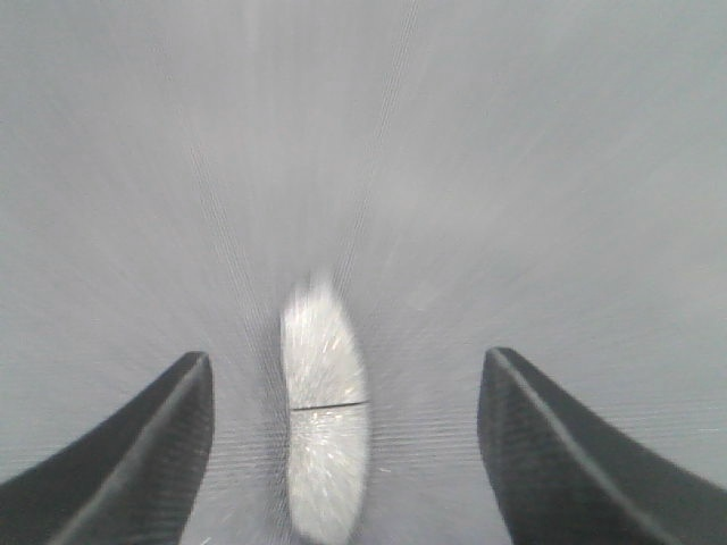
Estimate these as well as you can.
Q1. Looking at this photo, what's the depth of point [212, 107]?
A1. 0.314 m

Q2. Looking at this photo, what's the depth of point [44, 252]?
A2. 0.283 m

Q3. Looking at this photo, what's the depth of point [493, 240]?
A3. 0.301 m

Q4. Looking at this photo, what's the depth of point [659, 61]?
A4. 0.343 m

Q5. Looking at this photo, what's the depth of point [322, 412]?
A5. 0.258 m

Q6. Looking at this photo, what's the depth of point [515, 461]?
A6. 0.101 m

